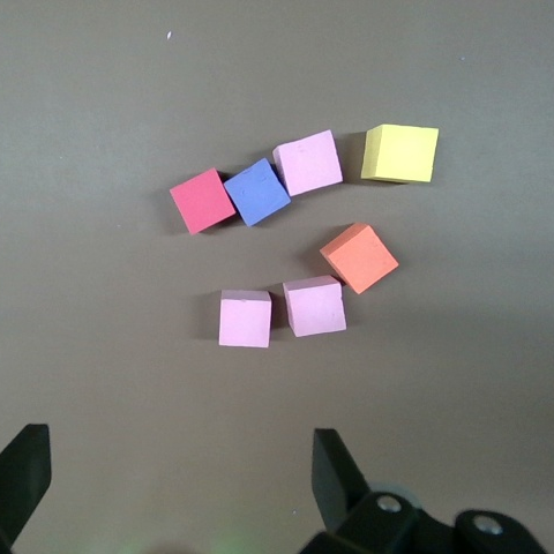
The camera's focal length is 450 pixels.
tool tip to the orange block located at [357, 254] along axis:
37.9cm
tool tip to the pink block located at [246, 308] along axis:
39.2cm
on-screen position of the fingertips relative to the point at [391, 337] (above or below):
below
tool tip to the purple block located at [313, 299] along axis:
38.6cm
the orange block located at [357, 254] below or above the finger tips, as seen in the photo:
above
